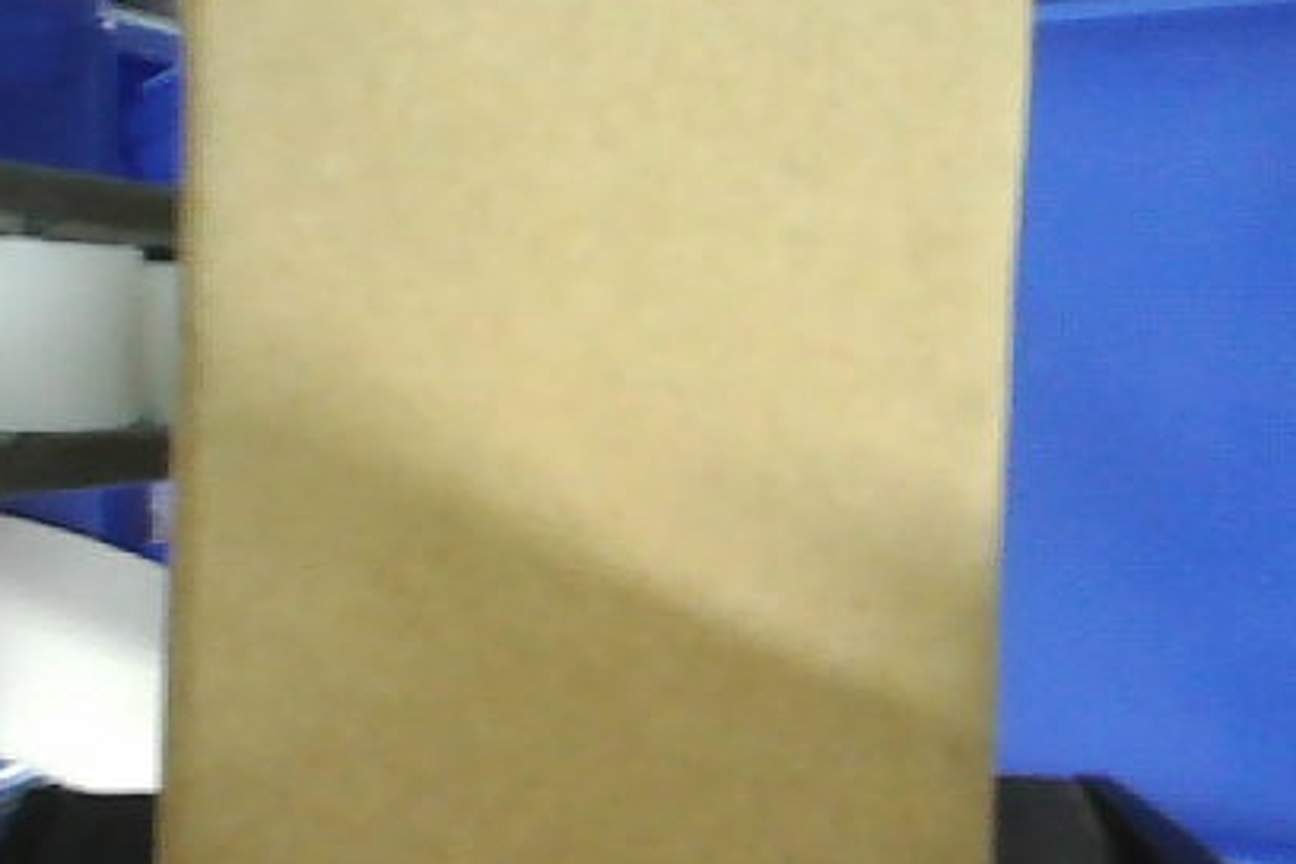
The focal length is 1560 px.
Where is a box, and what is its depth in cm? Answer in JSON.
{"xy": [598, 484], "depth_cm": 8.6}
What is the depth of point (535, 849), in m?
0.087
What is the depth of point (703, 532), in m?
0.086
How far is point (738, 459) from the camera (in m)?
0.086
